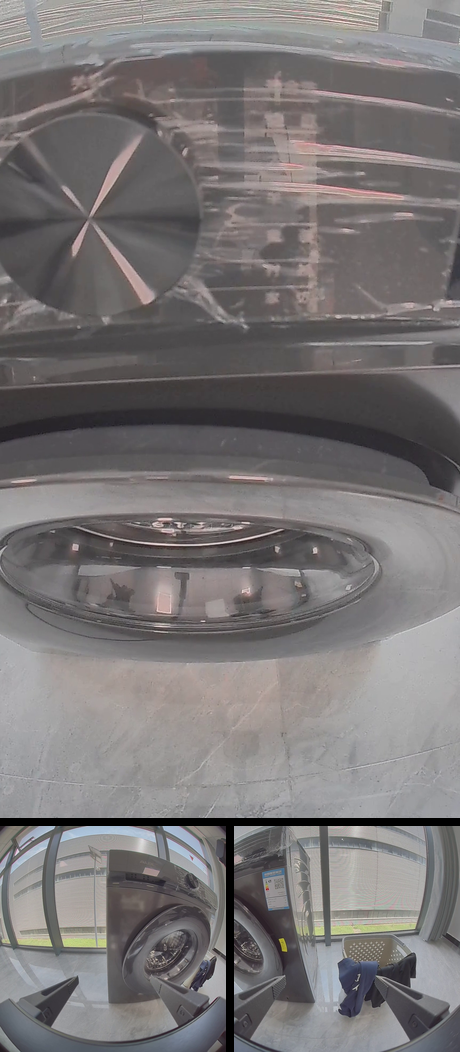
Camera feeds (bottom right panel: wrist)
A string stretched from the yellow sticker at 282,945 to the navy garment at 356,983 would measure 323mm.
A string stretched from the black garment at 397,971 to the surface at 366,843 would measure 1170mm.
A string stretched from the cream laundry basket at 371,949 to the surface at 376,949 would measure 34mm.
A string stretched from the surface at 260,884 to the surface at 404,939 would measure 1557mm.
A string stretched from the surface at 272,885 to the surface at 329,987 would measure 699mm.
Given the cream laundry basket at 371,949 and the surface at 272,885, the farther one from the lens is the cream laundry basket at 371,949.
